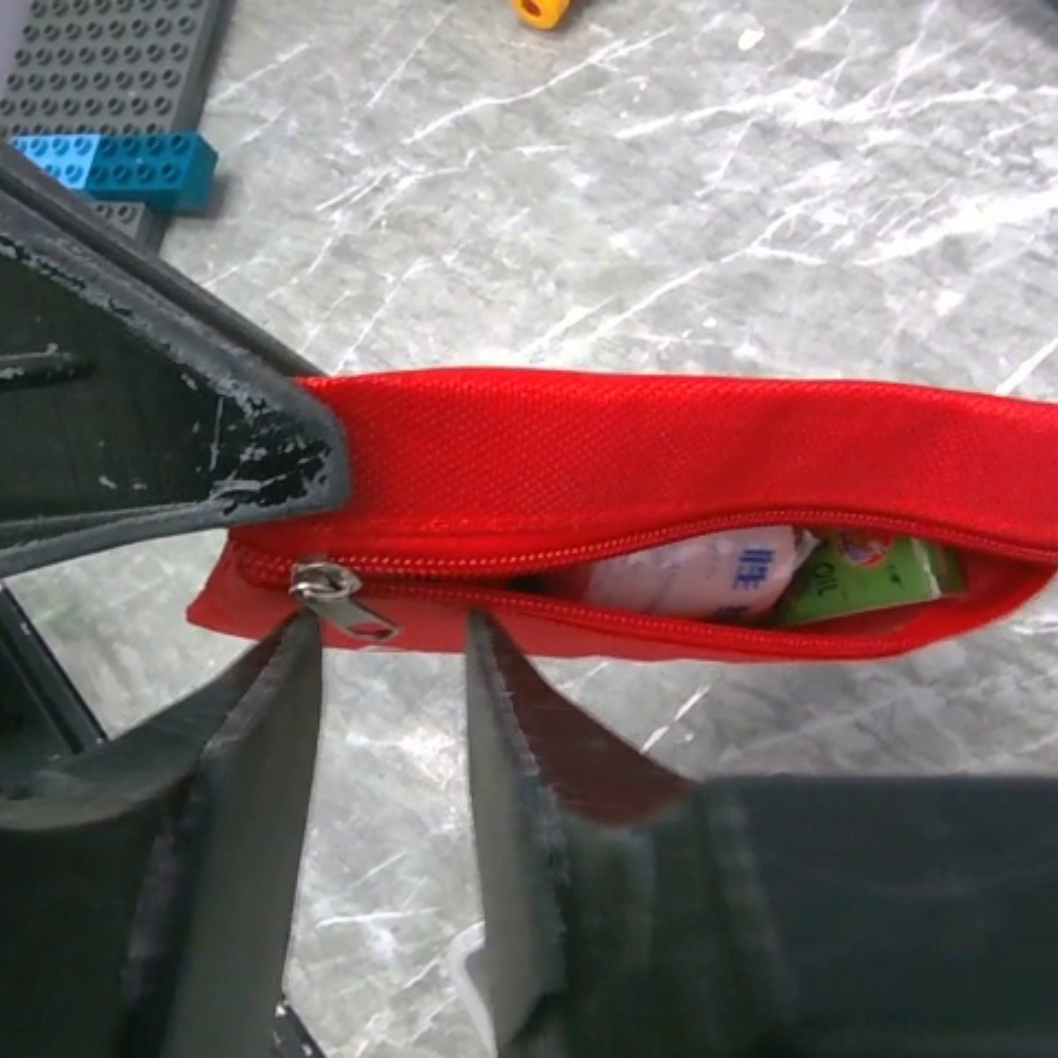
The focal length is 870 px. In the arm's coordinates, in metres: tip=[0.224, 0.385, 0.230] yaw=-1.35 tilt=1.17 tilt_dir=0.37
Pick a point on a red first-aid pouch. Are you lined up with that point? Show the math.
Red first-aid pouch: at (497, 479)
Going straight down, the gripper lands at: (390, 632)
Error right in the picture ≈ 0.027 m
Error up in the picture ≈ 0.018 m
Picture right, in the arm's axes = (cos(yaw), sin(yaw)) = (cos(-1.35), sin(-1.35)) = (0.219, -0.976)
Picture up, in the arm's axes = (-sin(yaw), cos(yaw)) = (0.976, 0.219)
Move = error right × picture right + error up × picture up = 0.027 × (0.219, -0.976) + 0.018 × (0.976, 0.219) = (0.023, -0.022) m
Goal = tip + move = (0.224, 0.385) + (0.023, -0.022) = (0.247, 0.363) m
Length of the move = √(0.023² + (-0.022)²) = 0.032 m
Lined up (within 0.02 m)? 0.032 ≥ 0.02, so no
